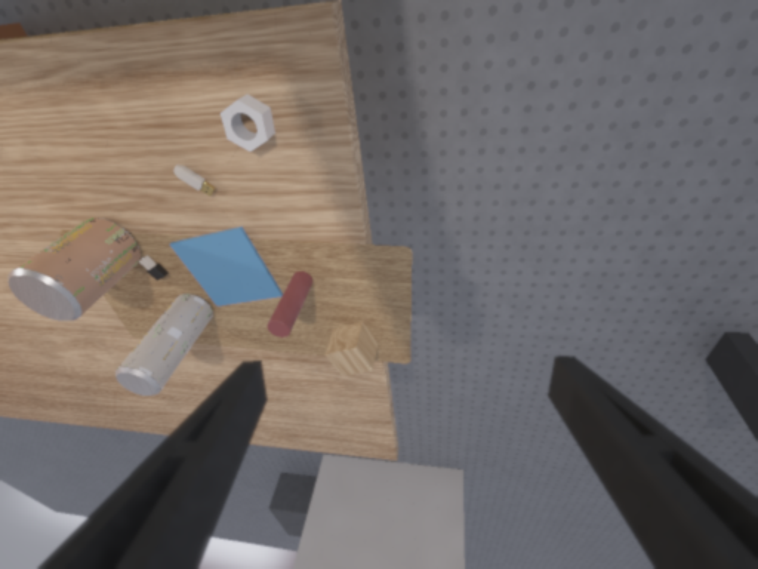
The forward offset of the tile at (227,267) from the gripper's fingertips along the tool axis is three hundred sixty-six millimetres.
The forward offset of the plug at (194,180) from the gripper's fingertips along the tool axis is three hundred twenty-six millimetres.
The forward offset of the spot at (113,151) from the gripper's fingertips along the tool axis is three hundred forty-one millimetres.
The forward offset of the spot at (320,193) from the gripper's fingertips along the tool axis is three hundred nineteen millimetres.
The forward offset of the cylinder at (290,304) from the gripper's fingertips along the tool axis is three hundred one millimetres.
